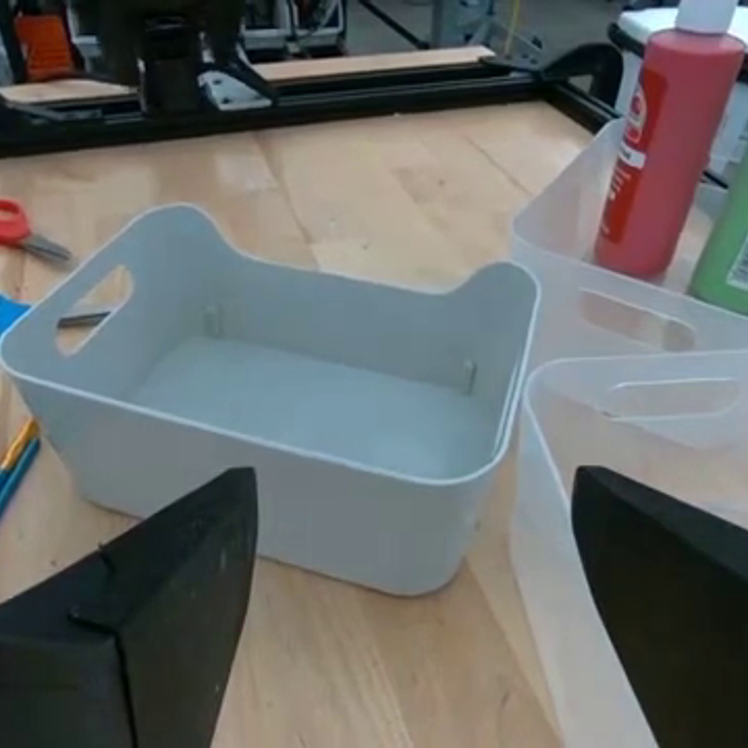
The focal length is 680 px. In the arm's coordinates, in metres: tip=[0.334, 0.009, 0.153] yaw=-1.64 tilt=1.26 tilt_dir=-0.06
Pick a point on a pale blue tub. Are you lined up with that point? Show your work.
Pale blue tub: at (302, 395)
Spot straight below the gripper: below the picture
Offset right in the picture ≈ -0.040 m
Offset up in the picture ≈ 0.194 m
Picture right, in the arm's axes = (cos(yaw), sin(yaw)) = (cos(-1.64), sin(-1.64)) = (-0.069, -0.998)
Picture up, in the arm's axes = (-sin(yaw), cos(yaw)) = (0.998, -0.069)
Move = offset right * picture right + offset up * picture up = -0.040 * (-0.069, -0.998) + 0.194 * (0.998, -0.069) = (0.196, 0.027) m
New position = tip + move = (0.334, 0.009) + (0.196, 0.027) = (0.530, 0.036) m
Length of the move = sqrt(0.196^2 + 0.027^2) = 0.198 m
Lined up (within 0.02 m)? 0.198 >= 0.02, so no
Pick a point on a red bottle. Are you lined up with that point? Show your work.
Red bottle: at (678, 136)
Spot straight below the gripper: below the picture
Offset right in the picture ≈ 0.168 m
Offset up in the picture ≈ 0.297 m
Picture right, in the arm's axes = (cos(yaw), sin(yaw)) = (cos(-1.64), sin(-1.64)) = (-0.069, -0.998)
Picture up, in the arm's axes = (-sin(yaw), cos(yaw)) = (0.998, -0.069)
Move = offset right * picture right + offset up * picture up = 0.168 * (-0.069, -0.998) + 0.297 * (0.998, -0.069) = (0.285, -0.188) m
New position = tip + move = (0.334, 0.009) + (0.285, -0.188) = (0.619, -0.179) m
Length of the move = sqrt(0.285^2 + (-0.188)^2) = 0.341 m
Lined up (within 0.02 m)? 0.341 >= 0.02, so no
